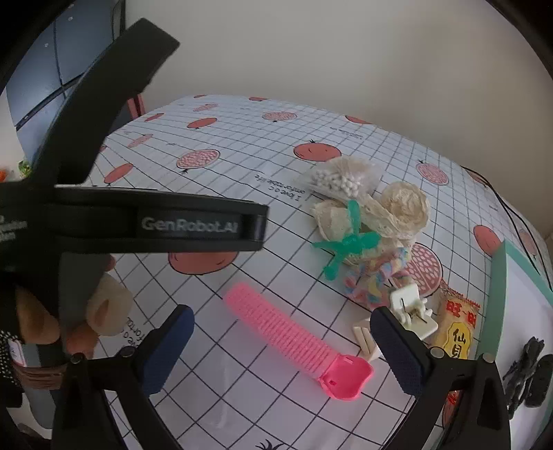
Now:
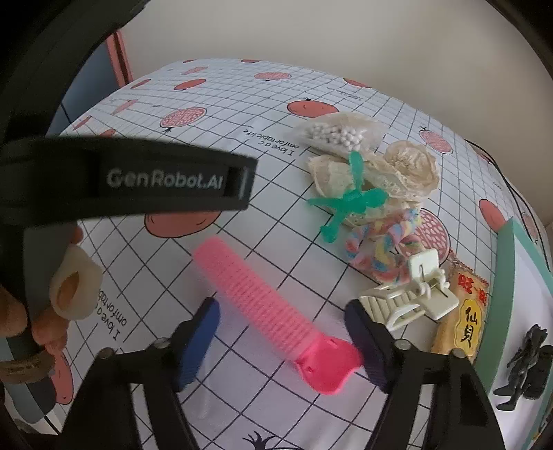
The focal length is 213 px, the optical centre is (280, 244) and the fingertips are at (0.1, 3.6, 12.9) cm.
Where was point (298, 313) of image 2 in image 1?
[316, 338]
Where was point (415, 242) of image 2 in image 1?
[405, 276]
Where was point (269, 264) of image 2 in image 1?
[280, 299]
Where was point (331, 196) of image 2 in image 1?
[333, 239]
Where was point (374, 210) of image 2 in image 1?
[369, 250]
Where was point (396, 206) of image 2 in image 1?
[390, 245]
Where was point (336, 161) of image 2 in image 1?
[337, 206]
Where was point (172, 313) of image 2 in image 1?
[197, 339]
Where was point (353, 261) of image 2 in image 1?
[351, 295]
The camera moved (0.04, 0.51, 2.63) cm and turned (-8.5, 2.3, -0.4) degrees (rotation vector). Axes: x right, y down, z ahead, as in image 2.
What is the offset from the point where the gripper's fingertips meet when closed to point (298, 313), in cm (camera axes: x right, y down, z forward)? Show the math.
Same point in image 1: (316, 338)
Lens distortion: too large to triangulate
Depth by eye ≈ 10.1 cm
Right of the camera = (x − centre x) × depth / focal length = (298 − 280) × 10.1 / 213 = 0.9 cm
Down from the camera = (y − centre y) × depth / focal length = (313 − 244) × 10.1 / 213 = 3.3 cm
From the fingertips = (right, down, depth) − fingertips = (0.9, 3.3, 10.1) − (0.1, 3.6, 12.9) = (0.8, -0.3, -2.8) cm
Between the fingers? maybe
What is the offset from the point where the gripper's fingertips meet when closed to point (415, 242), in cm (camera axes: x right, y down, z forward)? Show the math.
Same point in image 1: (405, 276)
Lens distortion: noticeable, but triangulation still works here
Without the rotation = (405, 276) rotated by (8.5, -2.3, 0.4) degrees = (392, 245)
Disparity in x = 392 − 415 = -23 px
Pixels from centre = 392 − 280 = 112 px
Depth = (focal length × move right − pixels from centre × move ahead) / disparity = (213 × 0.04 − 112 × 2.63) / (-23) = (8.52 − 294.56) / (-23) = -286.04 / (-23) = 12.4 cm
Right of the camera ≈ 9.2 cm
Down from the camera ≈ -0.1 cm
From the fingertips = (right, down, depth) − fingertips = (9.2, -0.1, 12.4) − (0.1, 3.6, 12.9) = (9.1, -3.7, -0.5) cm
Between the fingers? no
